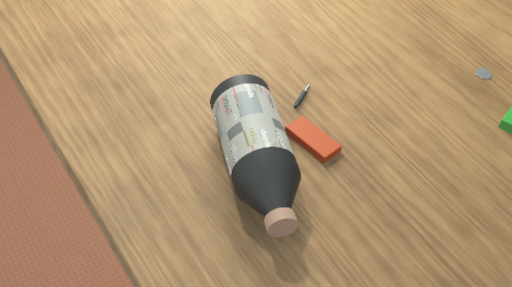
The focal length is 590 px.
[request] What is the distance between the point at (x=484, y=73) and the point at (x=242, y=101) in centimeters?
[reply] 34.7 cm.
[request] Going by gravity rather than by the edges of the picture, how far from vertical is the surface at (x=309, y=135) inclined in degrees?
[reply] 90°.
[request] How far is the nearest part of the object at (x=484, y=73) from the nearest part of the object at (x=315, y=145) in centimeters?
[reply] 23.4 cm.
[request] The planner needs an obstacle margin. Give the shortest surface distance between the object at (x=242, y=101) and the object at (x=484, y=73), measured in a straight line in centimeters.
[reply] 28.5 cm.
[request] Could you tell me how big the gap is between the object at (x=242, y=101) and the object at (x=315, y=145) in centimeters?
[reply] 1.9 cm.
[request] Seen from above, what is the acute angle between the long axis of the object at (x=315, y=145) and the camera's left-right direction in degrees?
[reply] 47°.
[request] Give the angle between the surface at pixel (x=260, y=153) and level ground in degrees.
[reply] 13°.
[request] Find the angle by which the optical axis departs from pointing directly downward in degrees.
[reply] 43°.
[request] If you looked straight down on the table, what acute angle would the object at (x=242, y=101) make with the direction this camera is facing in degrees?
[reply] 18°.
